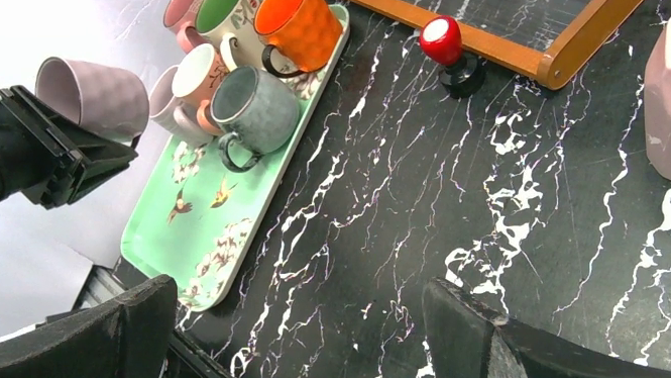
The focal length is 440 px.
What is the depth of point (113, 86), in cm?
45.8
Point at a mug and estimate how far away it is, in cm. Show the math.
Position in the image: (255, 103)
Edges: (225, 79), (274, 151)
Size in the image = sqrt((274 - 225)^2 + (151 - 79)^2) = 87 px
Actual size: about 10.6 cm
Distance = focal length * actual size / size in the image = 440 * 10.6 / 87 = 53.6 cm
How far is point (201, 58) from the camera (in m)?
0.571
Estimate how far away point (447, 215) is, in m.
0.399
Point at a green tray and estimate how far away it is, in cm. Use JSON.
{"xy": [190, 249], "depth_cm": 62.3}
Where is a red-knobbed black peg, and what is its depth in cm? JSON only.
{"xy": [463, 73], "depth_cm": 41.6}
